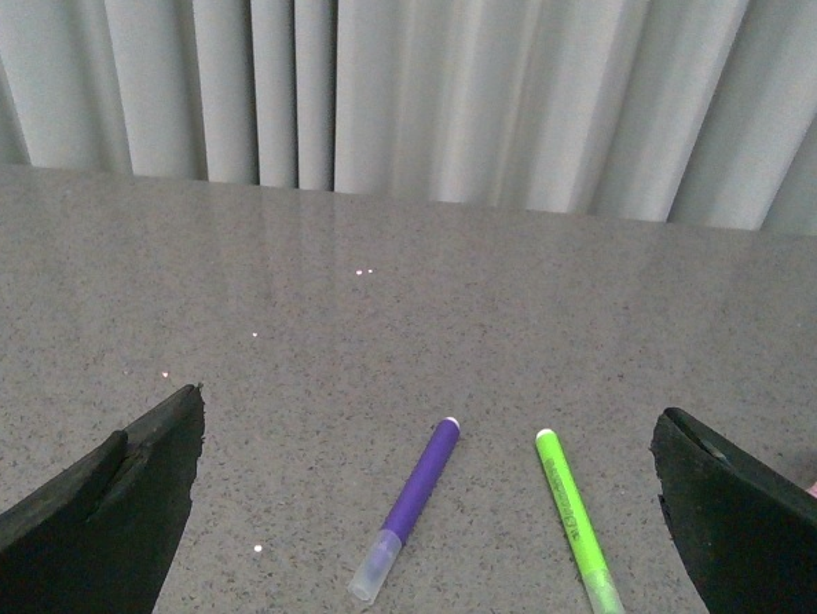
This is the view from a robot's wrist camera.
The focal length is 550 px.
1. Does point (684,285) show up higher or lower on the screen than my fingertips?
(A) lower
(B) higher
(B)
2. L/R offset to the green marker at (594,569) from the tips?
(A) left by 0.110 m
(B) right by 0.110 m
(B)
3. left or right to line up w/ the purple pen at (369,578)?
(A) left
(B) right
(A)
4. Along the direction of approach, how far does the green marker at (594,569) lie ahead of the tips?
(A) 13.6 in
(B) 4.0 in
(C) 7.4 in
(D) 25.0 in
(B)
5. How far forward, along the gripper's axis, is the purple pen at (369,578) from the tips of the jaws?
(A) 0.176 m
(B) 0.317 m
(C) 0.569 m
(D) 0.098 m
(D)
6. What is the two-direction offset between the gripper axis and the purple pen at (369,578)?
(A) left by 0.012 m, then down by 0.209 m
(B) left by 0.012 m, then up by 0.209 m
(A)
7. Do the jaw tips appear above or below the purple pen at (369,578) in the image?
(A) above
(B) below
(A)
